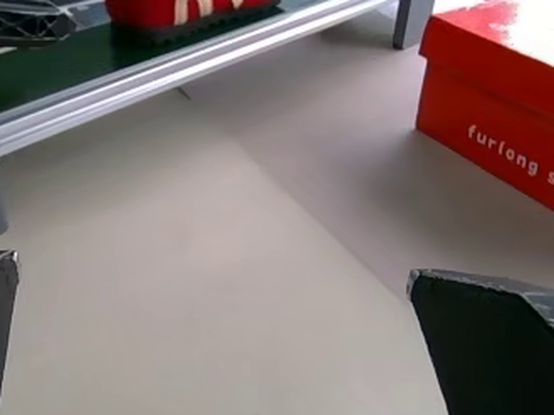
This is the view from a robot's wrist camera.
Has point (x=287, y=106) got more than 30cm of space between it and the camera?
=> yes
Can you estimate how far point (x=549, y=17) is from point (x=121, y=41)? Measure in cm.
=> ~27.2cm
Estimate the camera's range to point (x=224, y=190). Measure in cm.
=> ~43.1cm
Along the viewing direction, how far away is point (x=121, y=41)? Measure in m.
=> ~0.433m
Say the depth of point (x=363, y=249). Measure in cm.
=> ~38.8cm
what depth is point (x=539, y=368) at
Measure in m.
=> ~0.077m
